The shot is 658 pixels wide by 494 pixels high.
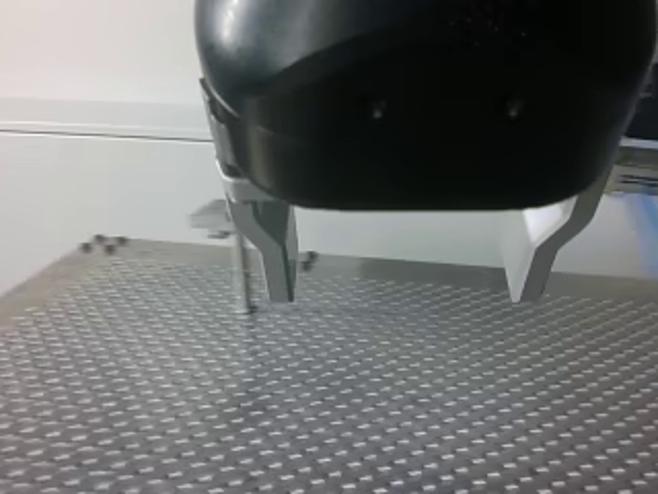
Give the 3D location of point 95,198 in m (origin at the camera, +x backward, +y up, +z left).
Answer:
(-1.301, 0.098, 0.474)

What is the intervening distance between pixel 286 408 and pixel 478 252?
2.578 ft

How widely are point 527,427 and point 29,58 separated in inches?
56.37

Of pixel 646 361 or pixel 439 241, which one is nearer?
pixel 646 361

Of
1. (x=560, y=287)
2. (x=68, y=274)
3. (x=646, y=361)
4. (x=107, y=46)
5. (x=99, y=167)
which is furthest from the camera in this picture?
(x=107, y=46)

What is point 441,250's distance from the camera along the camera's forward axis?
1196mm

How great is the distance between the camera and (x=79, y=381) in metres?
0.504

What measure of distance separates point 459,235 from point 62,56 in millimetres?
980

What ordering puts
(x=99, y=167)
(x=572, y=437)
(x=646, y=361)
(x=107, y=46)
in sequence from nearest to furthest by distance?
(x=572, y=437)
(x=646, y=361)
(x=99, y=167)
(x=107, y=46)

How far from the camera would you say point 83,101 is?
4.797 ft

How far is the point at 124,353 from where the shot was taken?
0.544 meters

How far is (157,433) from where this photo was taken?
442mm

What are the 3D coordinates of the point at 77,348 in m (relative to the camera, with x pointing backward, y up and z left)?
(-0.552, -0.089, 0.219)

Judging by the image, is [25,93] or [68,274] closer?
[68,274]

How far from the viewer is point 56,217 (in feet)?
4.380

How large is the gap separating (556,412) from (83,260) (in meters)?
0.541

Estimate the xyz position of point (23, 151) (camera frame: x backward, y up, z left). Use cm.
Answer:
(-128.8, 19.1, 61.0)

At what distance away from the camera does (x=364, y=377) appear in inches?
19.78

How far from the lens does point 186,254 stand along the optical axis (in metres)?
0.751

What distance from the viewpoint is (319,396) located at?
47.9 cm

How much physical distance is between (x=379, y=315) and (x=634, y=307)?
25.6 cm

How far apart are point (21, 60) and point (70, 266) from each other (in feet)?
3.181

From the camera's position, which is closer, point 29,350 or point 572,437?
point 572,437
